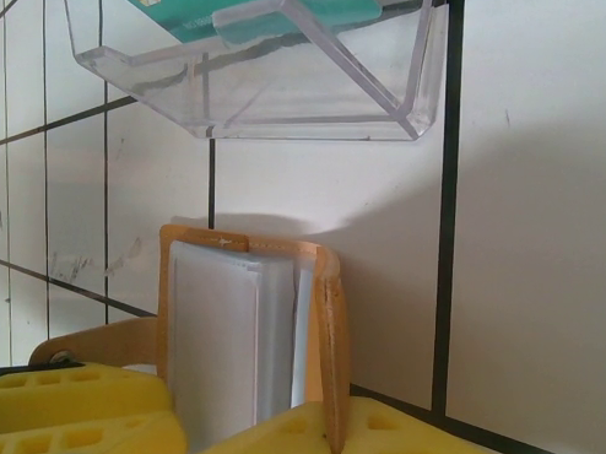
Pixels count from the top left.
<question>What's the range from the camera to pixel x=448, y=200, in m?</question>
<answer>0.111 m</answer>
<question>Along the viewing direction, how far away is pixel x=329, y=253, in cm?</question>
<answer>13.4 cm</answer>
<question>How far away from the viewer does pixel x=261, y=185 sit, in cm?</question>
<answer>16.1 cm</answer>
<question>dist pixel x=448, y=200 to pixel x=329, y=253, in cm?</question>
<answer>3.7 cm</answer>
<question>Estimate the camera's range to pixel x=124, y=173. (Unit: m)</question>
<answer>0.239 m</answer>
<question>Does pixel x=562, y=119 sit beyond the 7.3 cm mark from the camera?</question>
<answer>yes</answer>
